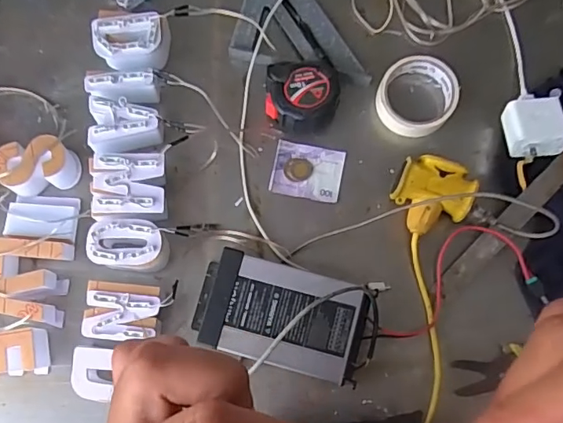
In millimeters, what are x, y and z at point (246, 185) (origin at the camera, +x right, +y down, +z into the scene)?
(-46, -28, 623)

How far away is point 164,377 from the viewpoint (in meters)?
0.141

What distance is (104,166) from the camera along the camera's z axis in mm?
570

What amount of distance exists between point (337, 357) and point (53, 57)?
1.723 feet

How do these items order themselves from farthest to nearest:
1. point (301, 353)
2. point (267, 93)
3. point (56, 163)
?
point (267, 93)
point (56, 163)
point (301, 353)

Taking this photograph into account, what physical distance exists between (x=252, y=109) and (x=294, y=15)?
0.452 feet

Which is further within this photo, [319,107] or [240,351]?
[319,107]

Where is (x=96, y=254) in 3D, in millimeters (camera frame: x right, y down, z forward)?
(-208, 48, 537)

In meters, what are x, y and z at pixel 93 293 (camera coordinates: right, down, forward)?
(-0.211, 0.091, 0.527)

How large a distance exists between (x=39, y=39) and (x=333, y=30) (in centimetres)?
38.3

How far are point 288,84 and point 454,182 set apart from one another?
0.722ft

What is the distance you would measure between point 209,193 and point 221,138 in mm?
68

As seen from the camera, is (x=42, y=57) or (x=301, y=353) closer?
(x=301, y=353)

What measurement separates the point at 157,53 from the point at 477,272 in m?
0.460

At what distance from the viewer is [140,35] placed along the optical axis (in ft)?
2.006

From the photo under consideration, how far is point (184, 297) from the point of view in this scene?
0.579 meters

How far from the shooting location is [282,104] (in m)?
0.624

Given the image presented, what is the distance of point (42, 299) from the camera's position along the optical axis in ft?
1.838

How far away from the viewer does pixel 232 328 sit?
527mm

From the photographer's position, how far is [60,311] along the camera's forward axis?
0.560 m

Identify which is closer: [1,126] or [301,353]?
[301,353]

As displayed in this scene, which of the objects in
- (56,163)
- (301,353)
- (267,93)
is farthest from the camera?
(267,93)

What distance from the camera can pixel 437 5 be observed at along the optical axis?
0.701 metres
